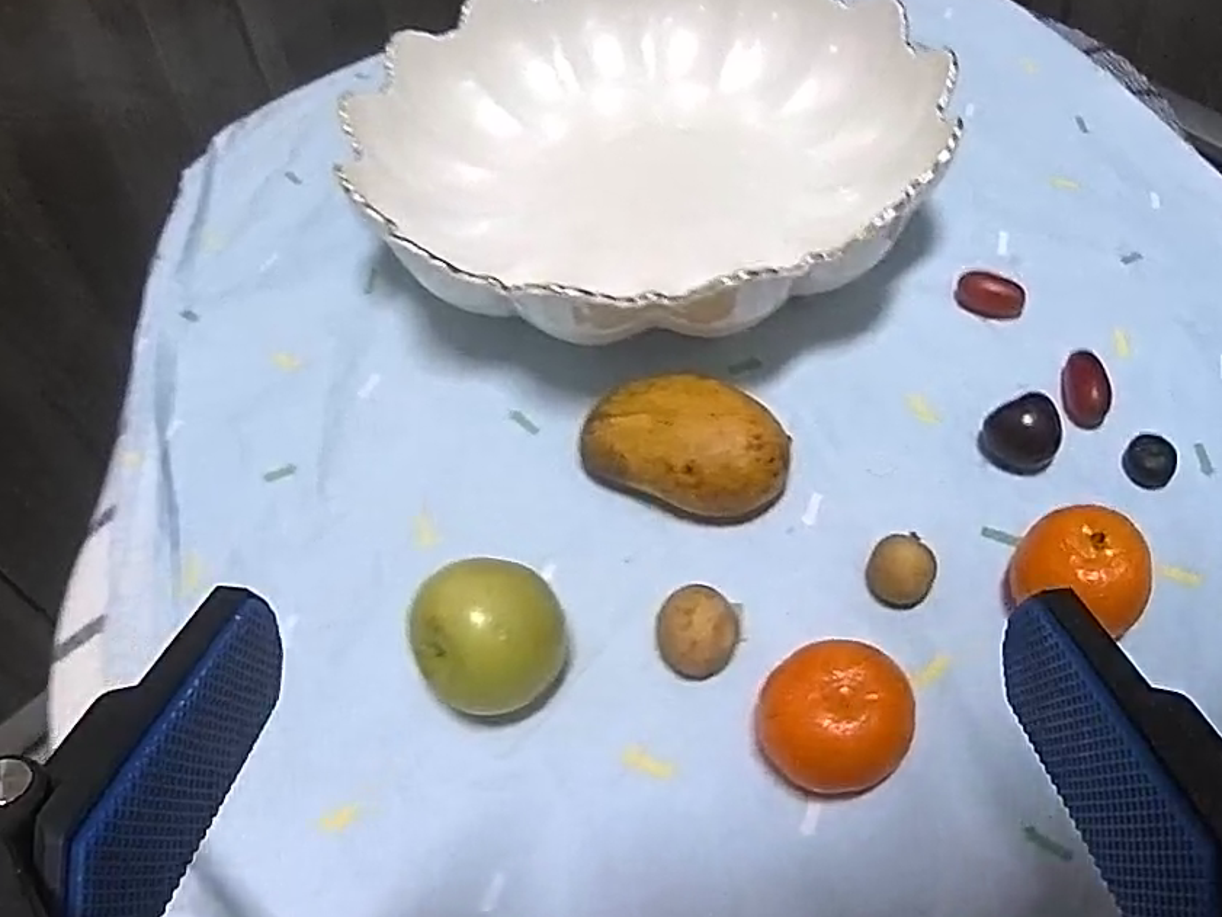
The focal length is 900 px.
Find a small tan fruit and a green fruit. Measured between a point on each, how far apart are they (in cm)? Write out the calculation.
Small tan fruit: at (695, 615), depth ≈ 25.7 cm
Green fruit: at (486, 622), depth ≈ 24.1 cm
Difference in the image plane ≈ 6.0 cm
Depth difference = 25.7 − 24.1 = 1.6 cm
Straight-line distance = √(difference in the image plane² + depth difference²) = √(6.0² + 1.6²) = 6.2 cm
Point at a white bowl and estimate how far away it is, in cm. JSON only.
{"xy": [695, 143], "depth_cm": 45.4}
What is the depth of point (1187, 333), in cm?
33.4
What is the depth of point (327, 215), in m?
0.45
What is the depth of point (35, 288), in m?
0.52
